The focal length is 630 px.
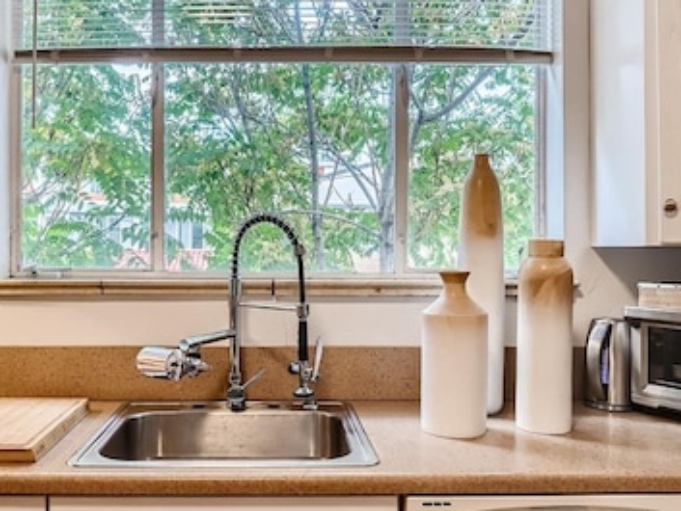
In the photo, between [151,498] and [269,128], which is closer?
[151,498]

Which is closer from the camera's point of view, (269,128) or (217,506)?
(217,506)

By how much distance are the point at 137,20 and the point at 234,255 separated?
82 centimetres

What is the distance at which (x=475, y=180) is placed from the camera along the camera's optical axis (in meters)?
1.65

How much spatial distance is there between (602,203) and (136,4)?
1490 millimetres

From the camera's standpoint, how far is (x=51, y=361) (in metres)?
1.73

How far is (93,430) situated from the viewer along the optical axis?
1.48 metres

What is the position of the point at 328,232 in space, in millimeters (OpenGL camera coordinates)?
(-41, 71, -1935)

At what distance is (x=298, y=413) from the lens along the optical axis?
1.70 metres

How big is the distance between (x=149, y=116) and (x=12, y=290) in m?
0.65

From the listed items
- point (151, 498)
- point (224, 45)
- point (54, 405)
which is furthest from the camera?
point (224, 45)

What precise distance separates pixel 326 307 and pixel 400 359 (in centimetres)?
26

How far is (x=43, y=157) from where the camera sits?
185 centimetres

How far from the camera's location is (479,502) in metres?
1.24

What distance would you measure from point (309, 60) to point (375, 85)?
0.22m

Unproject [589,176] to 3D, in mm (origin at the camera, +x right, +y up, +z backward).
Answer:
(722, 232, -1916)

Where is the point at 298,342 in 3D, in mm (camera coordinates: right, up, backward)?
(-124, -245, -1767)

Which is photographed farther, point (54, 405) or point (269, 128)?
point (269, 128)

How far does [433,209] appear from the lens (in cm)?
197

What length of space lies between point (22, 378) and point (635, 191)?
1.72m

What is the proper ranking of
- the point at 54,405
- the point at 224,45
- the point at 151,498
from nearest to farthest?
the point at 151,498, the point at 54,405, the point at 224,45

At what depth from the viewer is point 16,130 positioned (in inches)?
72.9

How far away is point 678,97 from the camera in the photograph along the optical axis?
1.54 metres
